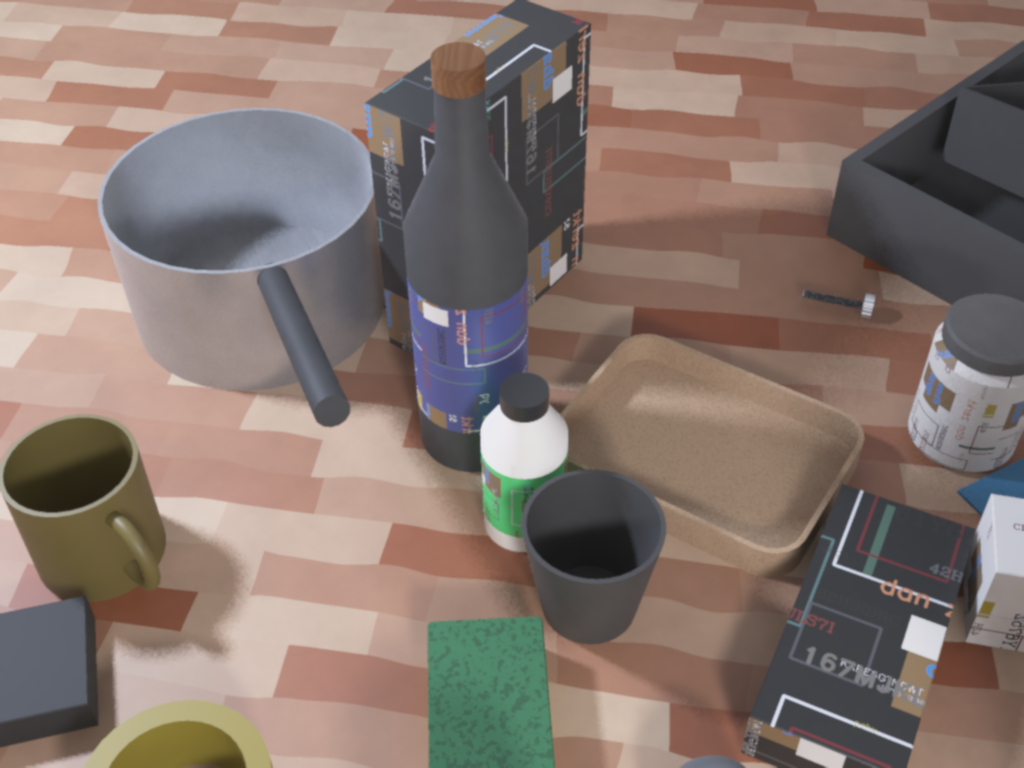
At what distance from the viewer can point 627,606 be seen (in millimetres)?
748

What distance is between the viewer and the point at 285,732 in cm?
73.6

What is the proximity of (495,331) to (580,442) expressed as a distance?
139 mm

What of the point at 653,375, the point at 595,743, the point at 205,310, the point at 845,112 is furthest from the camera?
the point at 845,112

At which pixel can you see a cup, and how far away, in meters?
(592, 545), 0.802 meters

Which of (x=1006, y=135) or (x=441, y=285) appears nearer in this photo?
(x=441, y=285)

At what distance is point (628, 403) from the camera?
91.6 cm

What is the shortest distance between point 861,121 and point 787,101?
0.072 m

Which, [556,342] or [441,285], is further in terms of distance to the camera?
[556,342]

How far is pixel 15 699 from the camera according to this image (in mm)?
724

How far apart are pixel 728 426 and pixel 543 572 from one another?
0.233 metres

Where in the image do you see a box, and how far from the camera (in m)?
(861, 639), 0.730 m

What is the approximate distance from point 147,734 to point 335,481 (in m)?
0.234

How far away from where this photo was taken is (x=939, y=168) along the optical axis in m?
1.115

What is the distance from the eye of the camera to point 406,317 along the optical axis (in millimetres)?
932

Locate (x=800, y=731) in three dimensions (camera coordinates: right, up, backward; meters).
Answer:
(0.157, -0.189, -0.689)

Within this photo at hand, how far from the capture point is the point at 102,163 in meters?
1.137

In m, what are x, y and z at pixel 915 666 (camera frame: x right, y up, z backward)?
(0.228, -0.160, -0.717)

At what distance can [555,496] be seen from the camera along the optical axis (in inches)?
30.32
